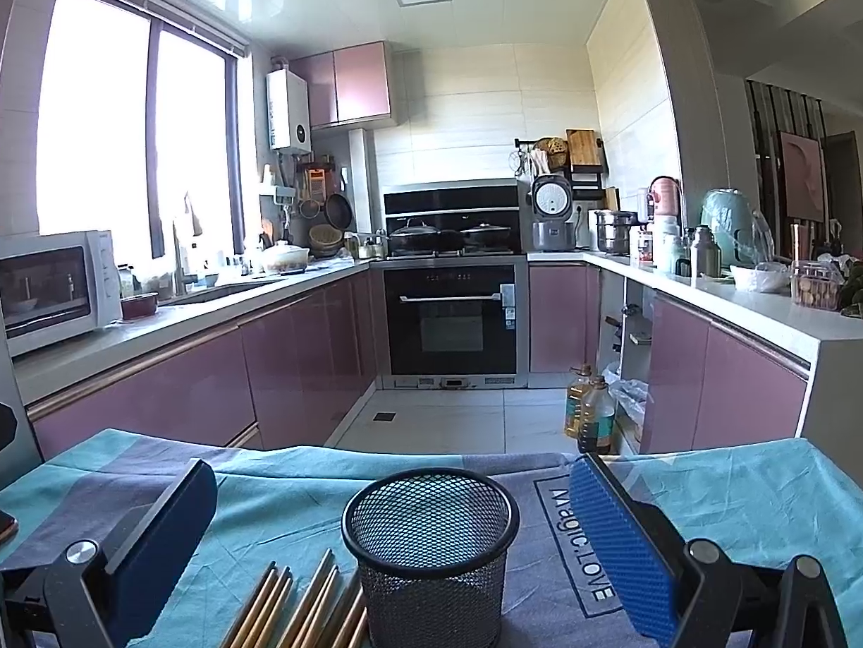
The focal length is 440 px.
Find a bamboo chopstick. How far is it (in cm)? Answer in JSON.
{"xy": [232, 632], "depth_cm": 22.3}
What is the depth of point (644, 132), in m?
1.724
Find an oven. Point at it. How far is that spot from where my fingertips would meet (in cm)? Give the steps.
Where the fingertips would meet: pixel (393, 462), depth ≈ 12.9 cm
Oven: pixel (455, 322), depth ≈ 250.2 cm
Ahead = object depth - fingertip depth = 250.2 - 12.9 = 237.3 cm
Right of the fingertips ≈ 38.1 cm
Down from the fingertips ≈ -14.8 cm
Straight-line distance = sqrt(ahead^2 + right^2 + down^2) = sqrt(237.3^2 + 38.1^2 + (-14.8)^2) = 240.8 cm
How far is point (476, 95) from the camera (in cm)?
259.2
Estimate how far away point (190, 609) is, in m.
0.241
